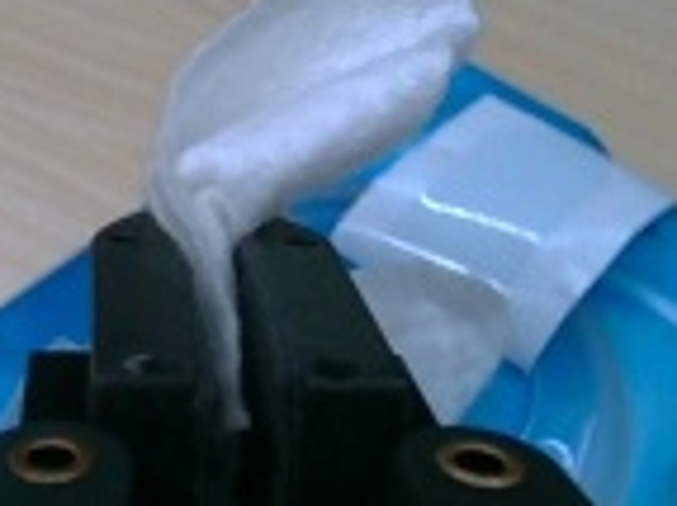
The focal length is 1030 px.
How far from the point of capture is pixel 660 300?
18.6 centimetres

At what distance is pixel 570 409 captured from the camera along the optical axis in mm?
177

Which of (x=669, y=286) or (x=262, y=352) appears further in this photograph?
(x=669, y=286)

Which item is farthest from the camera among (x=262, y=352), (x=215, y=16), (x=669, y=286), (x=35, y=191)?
(x=215, y=16)

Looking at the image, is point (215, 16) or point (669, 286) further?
point (215, 16)

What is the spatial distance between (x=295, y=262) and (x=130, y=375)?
0.079ft

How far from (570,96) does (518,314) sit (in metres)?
0.172

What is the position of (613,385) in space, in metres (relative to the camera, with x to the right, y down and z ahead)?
(0.042, 0.021, 0.180)

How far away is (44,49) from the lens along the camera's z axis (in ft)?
1.007

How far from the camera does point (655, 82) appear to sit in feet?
1.110

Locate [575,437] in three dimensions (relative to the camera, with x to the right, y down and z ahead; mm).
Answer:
(36, 29, 176)

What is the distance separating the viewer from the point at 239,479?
8.6cm

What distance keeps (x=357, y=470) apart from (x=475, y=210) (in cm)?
10.1

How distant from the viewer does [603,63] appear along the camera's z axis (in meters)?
0.341

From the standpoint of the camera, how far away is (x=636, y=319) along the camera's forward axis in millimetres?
184

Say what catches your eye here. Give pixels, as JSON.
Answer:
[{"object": "white wipe", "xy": [314, 63]}]

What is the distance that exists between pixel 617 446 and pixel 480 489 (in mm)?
113

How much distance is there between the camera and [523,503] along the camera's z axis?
2.73 inches
